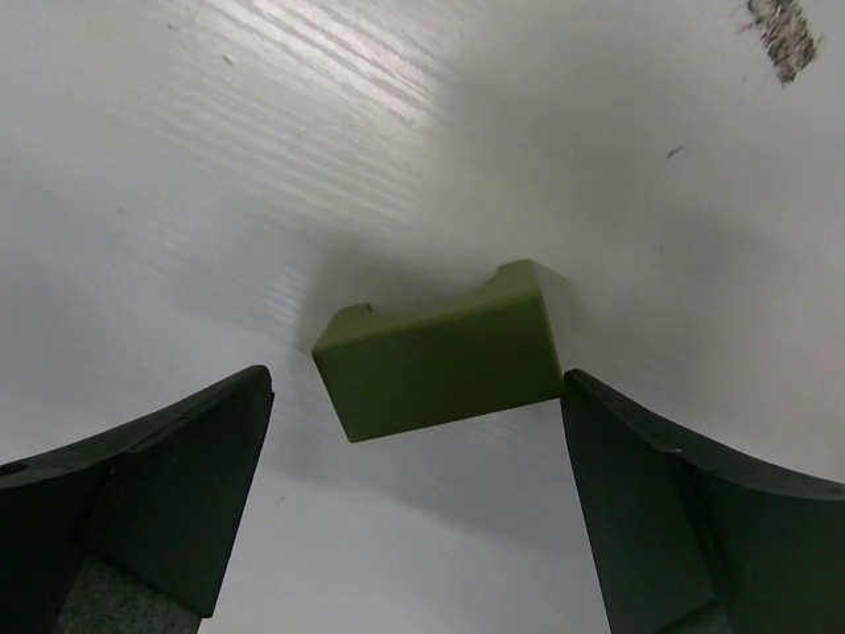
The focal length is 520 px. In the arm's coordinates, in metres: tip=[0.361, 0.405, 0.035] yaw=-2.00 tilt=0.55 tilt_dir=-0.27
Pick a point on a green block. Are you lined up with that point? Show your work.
Green block: pixel (477, 355)
Spot straight below the gripper: (413, 379)
Gap right in the picture ~ 0.018 m
Gap up in the picture ~ 0.015 m
Picture right, in the arm's axes = (cos(yaw), sin(yaw)) = (cos(-2.00), sin(-2.00)) = (-0.416, -0.909)
Picture up, in the arm's axes = (-sin(yaw), cos(yaw)) = (0.909, -0.416)
Move = gap right * picture right + gap up * picture up = 0.018 * (-0.416, -0.909) + 0.015 * (0.909, -0.416) = (0.006, -0.023) m
Goal = tip + move = (0.361, 0.405) + (0.006, -0.023) = (0.367, 0.382) m
Distance to move = sqrt(0.006**2 + (-0.023)**2) = 0.024 m
Lined up (within 0.02 m)? 0.024 >= 0.02, so no
